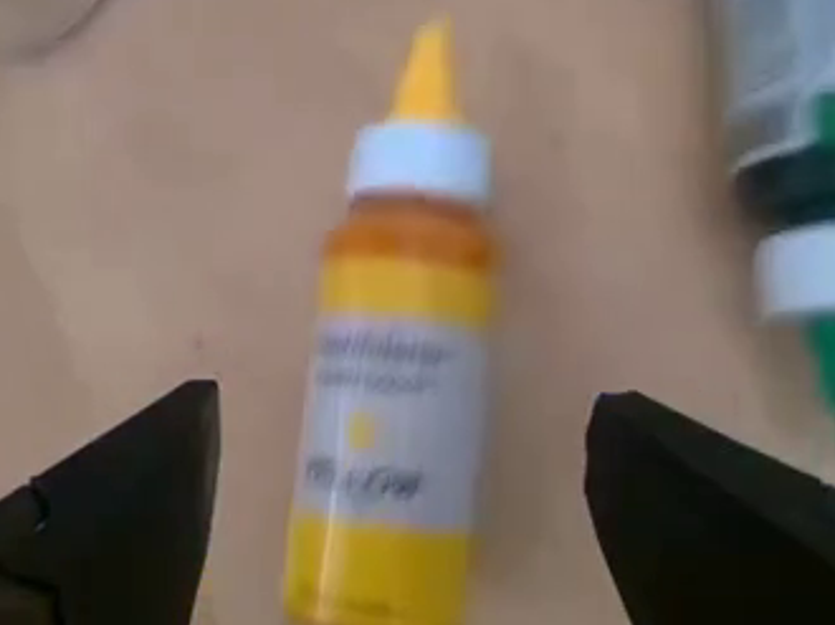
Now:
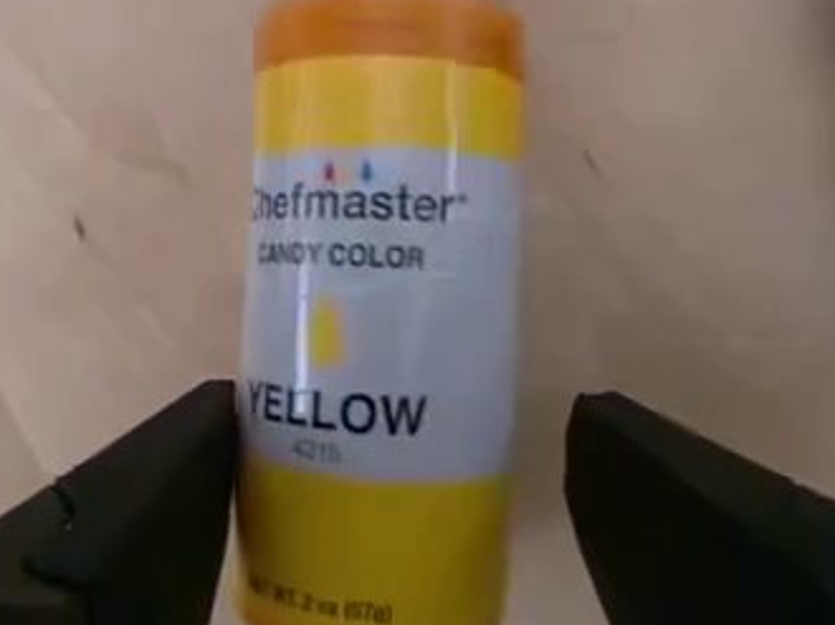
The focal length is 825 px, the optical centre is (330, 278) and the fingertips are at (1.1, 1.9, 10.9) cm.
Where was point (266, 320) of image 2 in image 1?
[321, 420]
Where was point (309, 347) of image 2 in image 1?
[348, 439]
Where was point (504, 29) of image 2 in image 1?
[481, 248]
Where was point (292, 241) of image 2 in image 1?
[342, 372]
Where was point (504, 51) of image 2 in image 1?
[481, 262]
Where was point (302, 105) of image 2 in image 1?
[353, 286]
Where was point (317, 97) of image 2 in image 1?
[363, 283]
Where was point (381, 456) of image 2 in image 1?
[390, 511]
